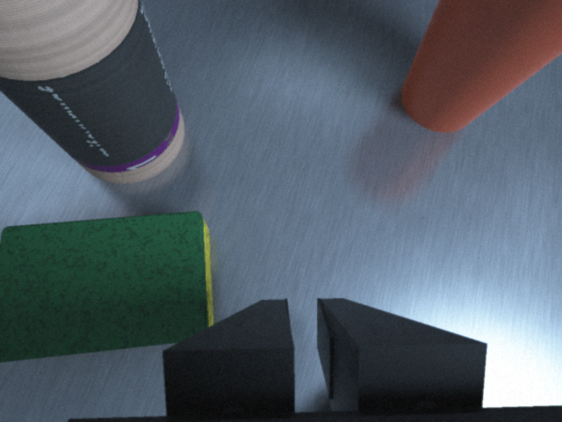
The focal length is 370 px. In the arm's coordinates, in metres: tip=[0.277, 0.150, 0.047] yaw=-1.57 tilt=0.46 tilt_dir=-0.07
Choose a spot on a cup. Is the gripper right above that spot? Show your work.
Cup: at (478, 57)
Spot straight below the gripper: (288, 325)
Error right in the image ≈ 0.078 m
Error up in the image ≈ 0.107 m
Image right, in the arm's axes = (cos(yaw), sin(yaw)) = (cos(-1.57), sin(-1.57)) = (0.001, -1.000)
Image up, in the arm's axes = (-sin(yaw), cos(yaw)) = (1.000, 0.001)
Move = error right · image right + error up · image up = 0.078 · (0.001, -1.000) + 0.107 · (1.000, 0.001) = (0.107, -0.078) m
Goal = tip + move = (0.277, 0.150) + (0.107, -0.078) = (0.384, 0.072) m
Distance to move = √(0.107² + (-0.078)²) = 0.132 m
Lined up (within 0.02 m)? 0.132 ≥ 0.02, so no
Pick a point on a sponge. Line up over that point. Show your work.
Sponge: at (103, 284)
Spot straight below the gripper: (288, 325)
Error right in the image ≈ -0.080 m
Error up in the image ≈ 0.018 m
Image right, in the arm's axes = (cos(yaw), sin(yaw)) = (cos(-1.57), sin(-1.57)) = (0.001, -1.000)
Image up, in the arm's axes = (-sin(yaw), cos(yaw)) = (1.000, 0.001)
Move = error right · image right + error up · image up = -0.080 · (0.001, -1.000) + 0.018 · (1.000, 0.001) = (0.018, 0.080) m
Goal = tip + move = (0.277, 0.150) + (0.018, 0.080) = (0.295, 0.230) m
Distance to move = √(0.018² + 0.080²) = 0.082 m
Already lined up (within 0.02 m)? 0.082 ≥ 0.02, so no
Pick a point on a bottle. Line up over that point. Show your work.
Bottle: at (92, 83)
Spot straight below the gripper: (288, 325)
Error right in the image ≈ -0.071 m
Error up in the image ≈ 0.078 m
Image right, in the arm's axes = (cos(yaw), sin(yaw)) = (cos(-1.57), sin(-1.57)) = (0.001, -1.000)
Image up, in the arm's axes = (-sin(yaw), cos(yaw)) = (1.000, 0.001)
Move = error right · image right + error up · image up = -0.071 · (0.001, -1.000) + 0.078 · (1.000, 0.001) = (0.078, 0.071) m
Goal = tip + move = (0.277, 0.150) + (0.078, 0.071) = (0.355, 0.221) m
Distance to move = √(0.078² + 0.071²) = 0.105 m
Already lined up (within 0.02 m)? 0.105 ≥ 0.02, so no
